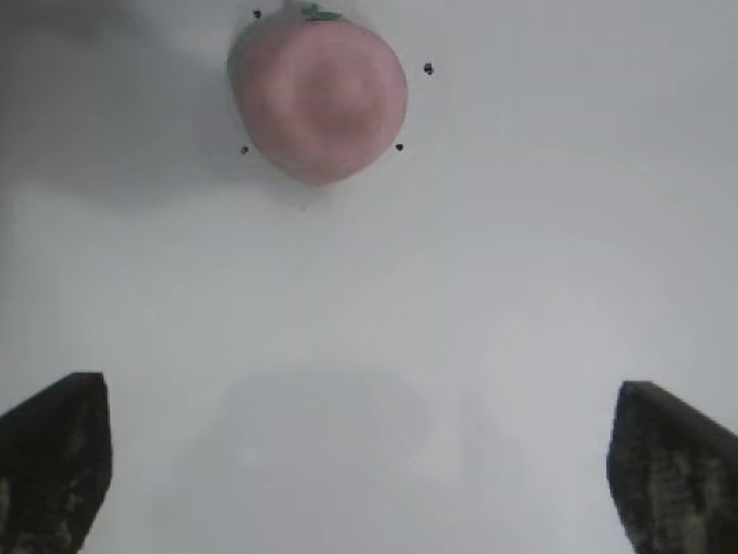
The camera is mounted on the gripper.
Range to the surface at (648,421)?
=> About 110 millimetres.
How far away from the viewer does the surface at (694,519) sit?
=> About 99 millimetres.
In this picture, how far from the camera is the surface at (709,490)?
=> About 95 millimetres.
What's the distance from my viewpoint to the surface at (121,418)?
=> About 248 millimetres.
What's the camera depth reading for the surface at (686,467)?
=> About 101 millimetres.
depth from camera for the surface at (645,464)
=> About 112 millimetres.
